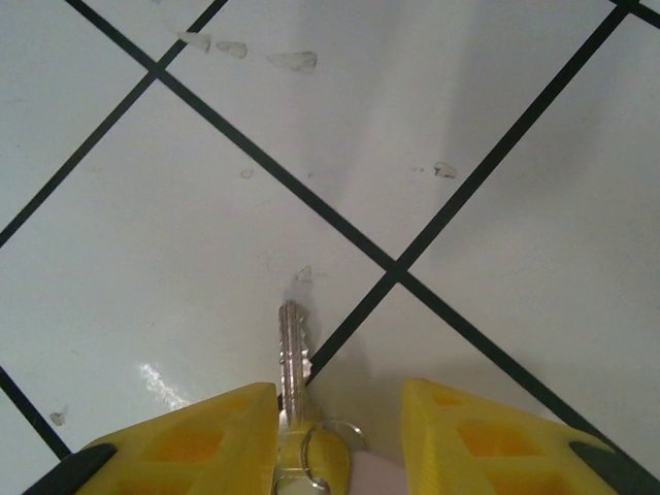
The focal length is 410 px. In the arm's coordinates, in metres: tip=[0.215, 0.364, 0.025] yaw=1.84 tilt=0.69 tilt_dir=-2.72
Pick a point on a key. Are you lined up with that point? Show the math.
Key: at (322, 451)
Spot straight below the gripper: (345, 394)
Error right in the image ≈ -0.006 m
Error up in the image ≈ -0.013 m
Image right, in the arm's axes = (cos(yaw), sin(yaw)) = (cos(1.84), sin(1.84)) = (-0.266, 0.964)
Image up, in the arm's axes = (-sin(yaw), cos(yaw)) = (-0.964, -0.266)
Move = error right * image right + error up * image up = -0.006 * (-0.266, 0.964) + (-0.013) * (-0.964, -0.266) = (0.014, -0.002) m
Goal = tip + move = (0.215, 0.364) + (0.014, -0.002) = (0.229, 0.362) m
Distance to move = sqrt(0.014^2 + (-0.002)^2) = 0.014 m
Lined up (within 0.02 m)? 0.014 < 0.02, so yes
